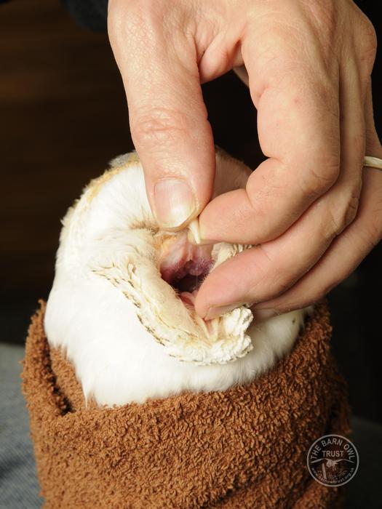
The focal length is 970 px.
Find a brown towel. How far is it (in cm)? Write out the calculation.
Location: (188, 435)
Opposite edges: (36, 444), (348, 427)
Span in pixels = √((348 − 36)² + (444 − 427)²) = 312 px
Physical span ≈ 12.5 cm
Depth = focal length × physical span ÷ span in pixels = 970 × 12.5 ÷ 312 = 38.9 cm
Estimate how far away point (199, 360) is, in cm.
36.6
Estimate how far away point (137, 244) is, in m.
0.392
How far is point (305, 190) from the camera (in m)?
0.368
